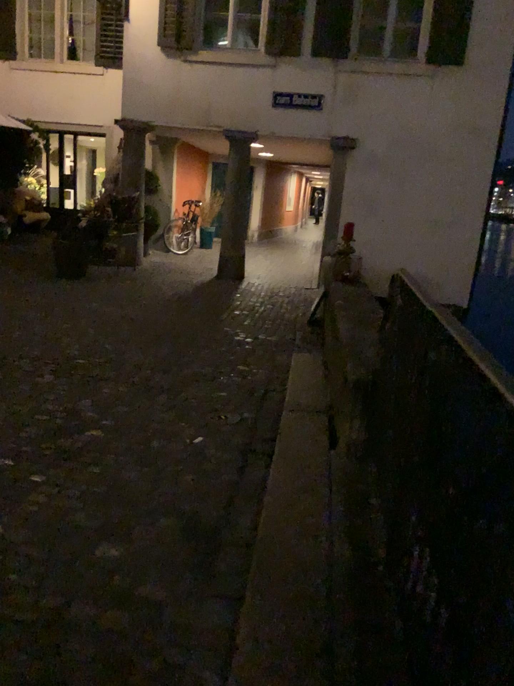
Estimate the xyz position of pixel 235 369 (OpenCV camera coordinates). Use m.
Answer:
(-0.17, 0.28, 4.64)

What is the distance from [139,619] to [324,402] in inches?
88.1

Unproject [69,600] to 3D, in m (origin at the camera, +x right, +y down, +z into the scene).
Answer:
(-0.61, 0.87, 1.87)

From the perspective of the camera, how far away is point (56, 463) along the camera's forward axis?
278cm

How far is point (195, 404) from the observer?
3.80 m

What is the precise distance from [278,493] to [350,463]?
52cm

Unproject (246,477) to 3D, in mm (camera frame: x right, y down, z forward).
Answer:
(-50, 728, 2916)

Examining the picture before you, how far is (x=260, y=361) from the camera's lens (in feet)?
16.2

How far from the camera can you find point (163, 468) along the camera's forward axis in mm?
2875

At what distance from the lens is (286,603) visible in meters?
1.89

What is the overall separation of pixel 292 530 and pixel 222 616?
1.67 ft

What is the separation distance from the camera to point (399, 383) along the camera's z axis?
236cm

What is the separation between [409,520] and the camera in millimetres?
1904

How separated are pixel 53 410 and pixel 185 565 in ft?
5.36

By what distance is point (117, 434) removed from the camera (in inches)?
126

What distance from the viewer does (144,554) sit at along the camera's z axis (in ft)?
7.07
